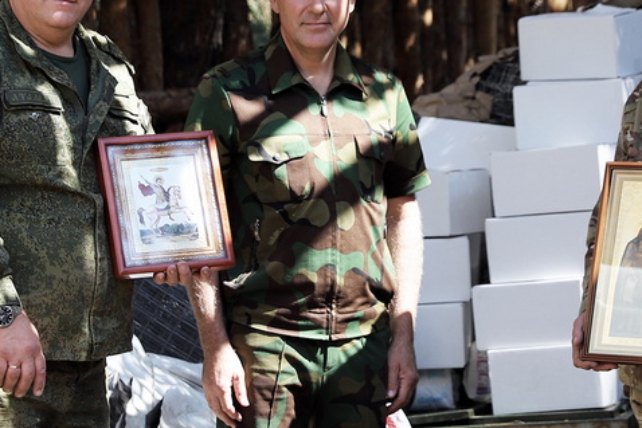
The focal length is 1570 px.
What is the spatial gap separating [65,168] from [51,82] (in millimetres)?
256

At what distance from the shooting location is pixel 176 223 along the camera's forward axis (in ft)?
15.0

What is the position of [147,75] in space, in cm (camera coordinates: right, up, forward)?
(-87, 69, 789)

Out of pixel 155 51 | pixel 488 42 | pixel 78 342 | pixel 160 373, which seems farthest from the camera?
pixel 488 42

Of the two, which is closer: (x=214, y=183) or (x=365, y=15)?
(x=214, y=183)

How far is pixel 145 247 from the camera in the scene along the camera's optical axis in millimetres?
4513

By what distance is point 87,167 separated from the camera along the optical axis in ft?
14.7

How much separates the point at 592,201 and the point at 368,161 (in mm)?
1720

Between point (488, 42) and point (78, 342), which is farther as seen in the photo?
point (488, 42)

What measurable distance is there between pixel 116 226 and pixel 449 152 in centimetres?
263

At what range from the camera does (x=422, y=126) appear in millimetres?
6869

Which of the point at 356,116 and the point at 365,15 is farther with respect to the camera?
the point at 365,15

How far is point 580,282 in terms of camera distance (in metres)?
6.28

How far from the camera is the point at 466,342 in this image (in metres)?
6.62

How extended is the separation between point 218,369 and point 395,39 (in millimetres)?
5655

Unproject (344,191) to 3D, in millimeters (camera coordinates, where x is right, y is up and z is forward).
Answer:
(73, 70, 4864)

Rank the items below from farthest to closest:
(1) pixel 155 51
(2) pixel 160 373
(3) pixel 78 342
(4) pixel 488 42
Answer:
(4) pixel 488 42, (1) pixel 155 51, (2) pixel 160 373, (3) pixel 78 342

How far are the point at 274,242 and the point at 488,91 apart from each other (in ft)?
9.97

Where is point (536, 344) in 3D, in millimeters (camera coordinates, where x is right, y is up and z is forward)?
(877, -530, 6351)

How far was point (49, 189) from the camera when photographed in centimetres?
442

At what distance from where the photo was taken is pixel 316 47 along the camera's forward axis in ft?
16.0

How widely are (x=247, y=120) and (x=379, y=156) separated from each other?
44cm

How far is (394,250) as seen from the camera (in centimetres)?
510
